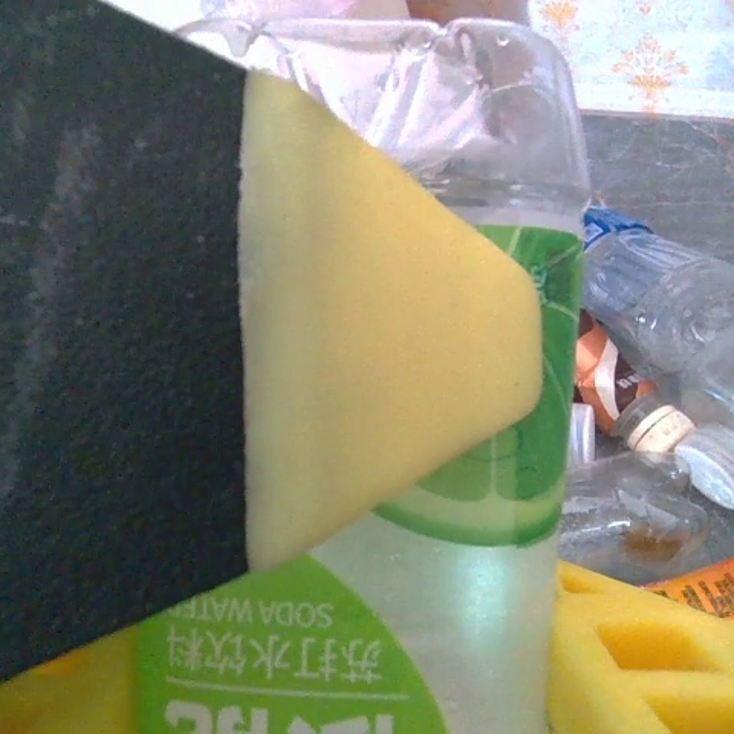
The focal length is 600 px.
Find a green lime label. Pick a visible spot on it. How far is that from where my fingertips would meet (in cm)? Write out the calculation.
Where the fingertips would meet: pixel (346, 586), depth: about 9.3 cm
Green lime label: pixel (279, 650), depth: about 5.7 cm
Forward = object depth - fingertip depth = 5.7 - 9.3 = -3.6 cm
Right of the fingertips: about -0.7 cm
Down from the fingertips: about -0.8 cm
Total distance = sqrt(forward^2 + right^2 + down^2) = sqrt((-3.6)^2 + (-0.7)^2 + (-0.8)^2) = 3.8 cm
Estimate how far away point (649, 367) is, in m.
0.326
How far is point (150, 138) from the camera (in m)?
0.044
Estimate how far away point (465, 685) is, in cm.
5.8
